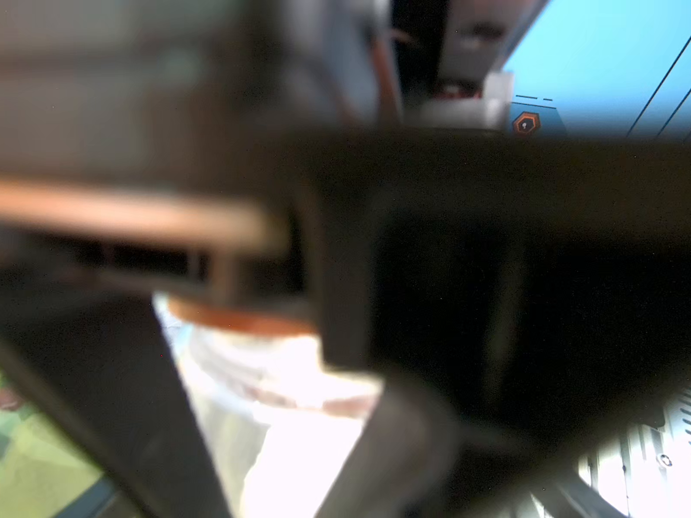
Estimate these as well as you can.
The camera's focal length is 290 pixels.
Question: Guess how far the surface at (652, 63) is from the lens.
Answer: Around 0.422 m

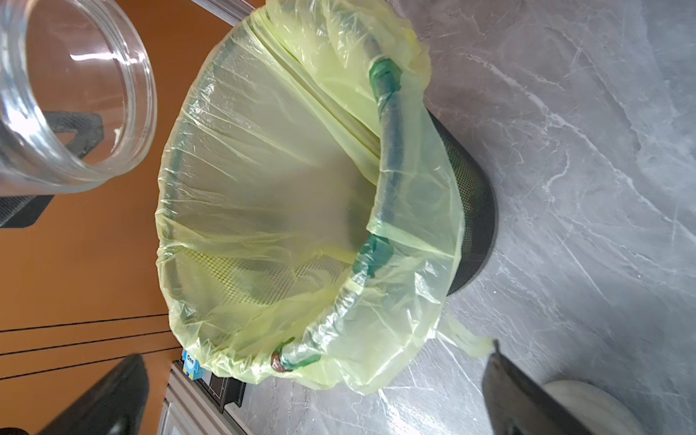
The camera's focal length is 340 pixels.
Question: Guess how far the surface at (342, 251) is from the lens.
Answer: Around 0.415 m

